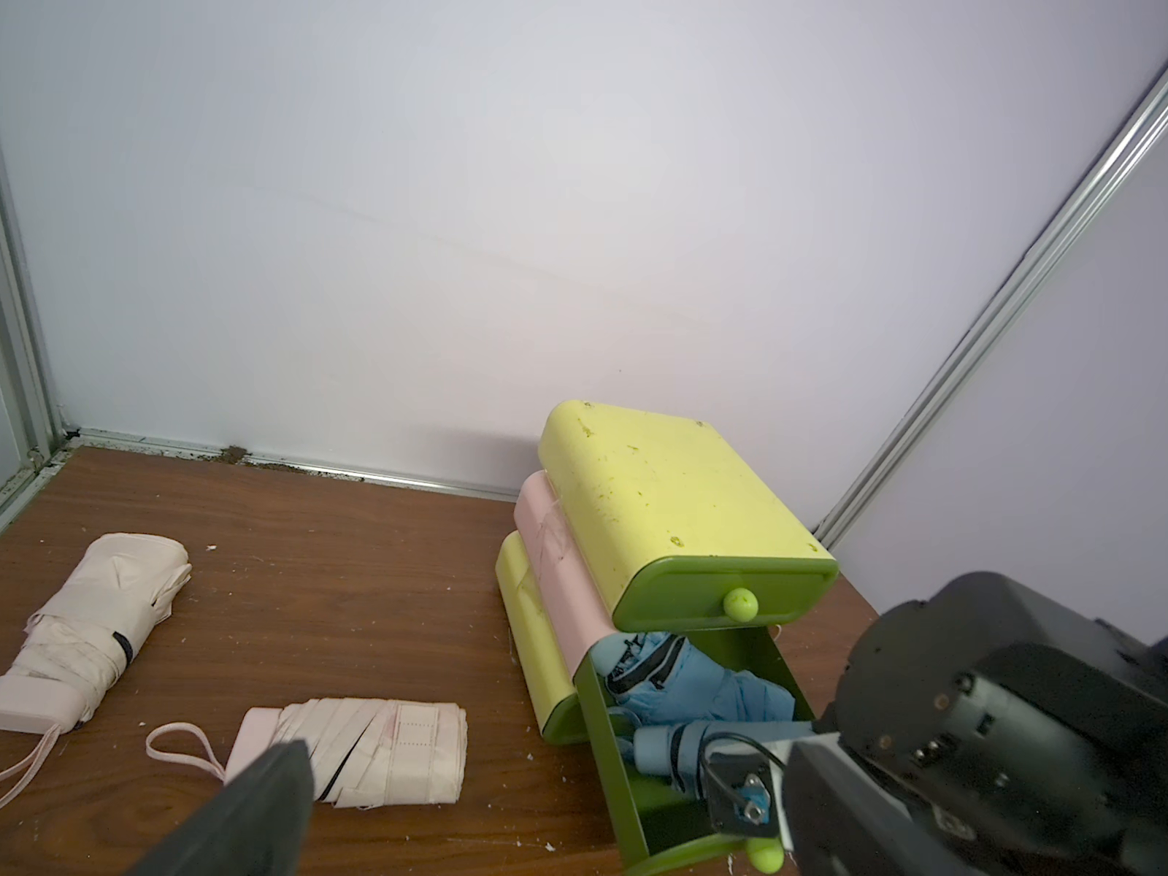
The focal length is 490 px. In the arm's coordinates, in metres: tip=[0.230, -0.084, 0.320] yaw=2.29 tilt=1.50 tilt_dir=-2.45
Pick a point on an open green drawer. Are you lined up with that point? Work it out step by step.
Open green drawer: pixel (615, 780)
Going straight down, the gripper lands: below the picture
Offset right in the picture ≈ 0.121 m
Offset up in the picture ≈ 0.120 m
Picture right, in the arm's axes = (cos(yaw), sin(yaw)) = (cos(2.29), sin(2.29)) = (-0.659, 0.752)
Picture up, in the arm's axes = (-sin(yaw), cos(yaw)) = (-0.752, -0.659)
Move = offset right × picture right + offset up × picture up = 0.121 × (-0.659, 0.752) + 0.120 × (-0.752, -0.659) = (-0.170, 0.012) m
Goal = tip + move = (0.230, -0.084) + (-0.170, 0.012) = (0.060, -0.072) m
Length of the move = √((-0.170)² + 0.012²) = 0.170 m
Lined up (within 0.02 m)? 0.170 ≥ 0.02, so no
